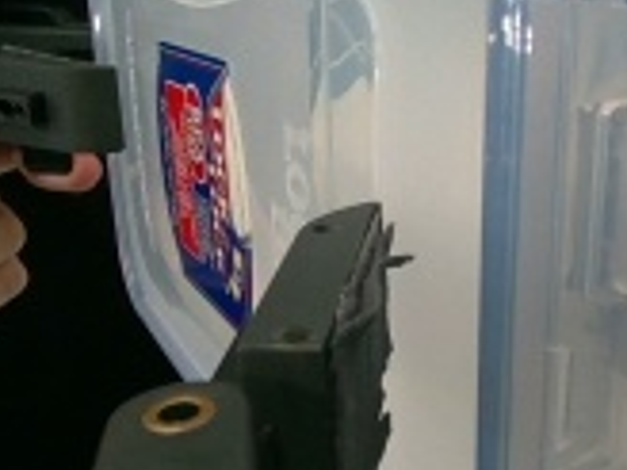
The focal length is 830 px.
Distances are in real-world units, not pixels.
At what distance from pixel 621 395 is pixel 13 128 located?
201 millimetres

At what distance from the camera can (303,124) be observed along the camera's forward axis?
159mm

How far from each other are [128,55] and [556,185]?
0.668 ft

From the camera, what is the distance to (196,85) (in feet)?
0.70

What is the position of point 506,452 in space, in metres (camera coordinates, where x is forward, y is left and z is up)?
(0.085, -0.020, -0.023)

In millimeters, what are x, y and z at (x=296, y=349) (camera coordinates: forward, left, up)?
(69, 1, -9)

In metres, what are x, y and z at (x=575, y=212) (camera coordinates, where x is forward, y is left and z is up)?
(0.080, -0.026, 0.002)

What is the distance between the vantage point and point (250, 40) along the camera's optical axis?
0.18 meters

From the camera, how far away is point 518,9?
7.5 cm

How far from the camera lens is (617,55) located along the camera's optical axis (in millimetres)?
77

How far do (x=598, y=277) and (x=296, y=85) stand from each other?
9.0cm

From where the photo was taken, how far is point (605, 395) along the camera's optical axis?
0.09 meters

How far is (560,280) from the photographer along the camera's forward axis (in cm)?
8.2

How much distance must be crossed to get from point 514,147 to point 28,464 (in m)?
1.28

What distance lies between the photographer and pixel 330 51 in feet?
0.45

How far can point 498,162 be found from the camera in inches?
3.11
